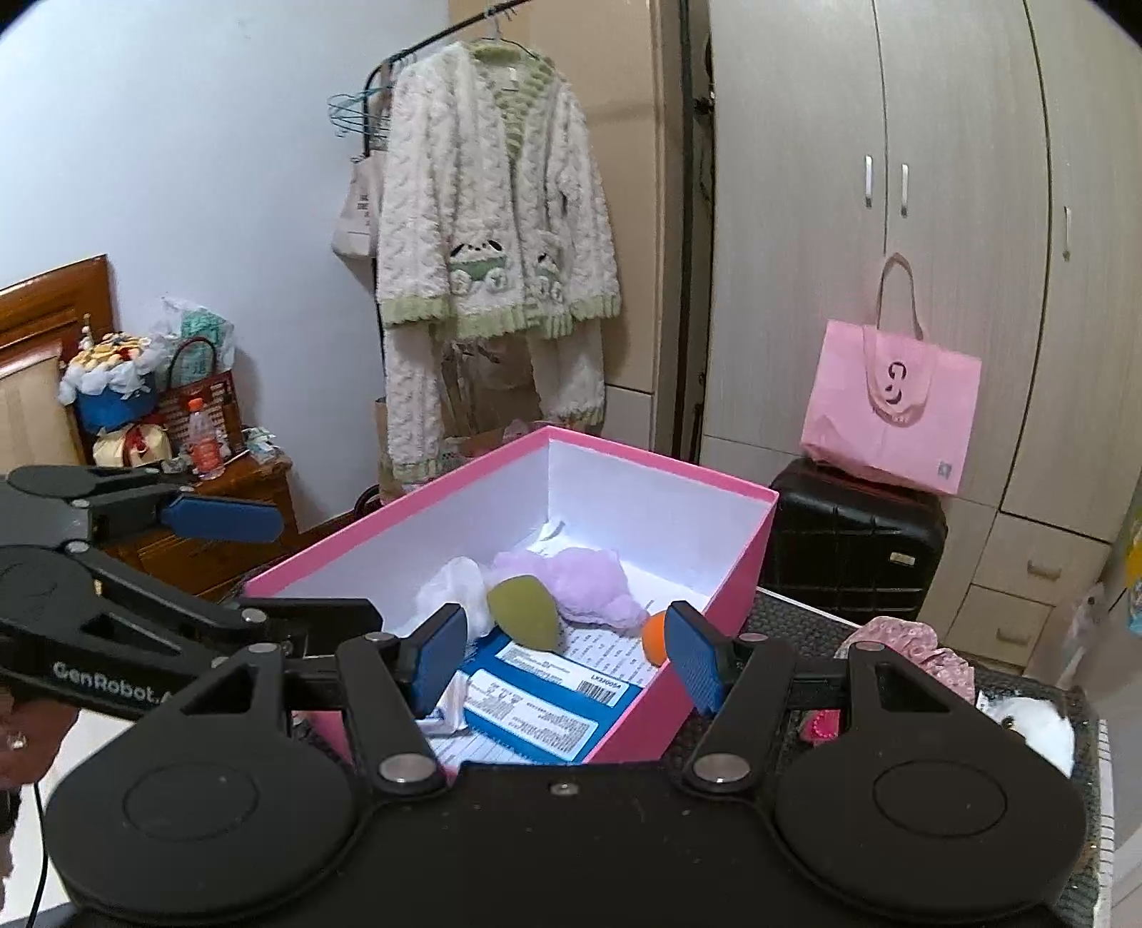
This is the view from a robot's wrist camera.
**Does the green sponge have a width larger than 2 cm? Return a boolean.**
true

**What should the robot do to move the orange ball at (648, 632) to where the green sponge at (521, 604) is? Give the distances along the camera's left/right, up/down and forward/back.**
8.5 cm left, then 2.2 cm up, then 0.8 cm back

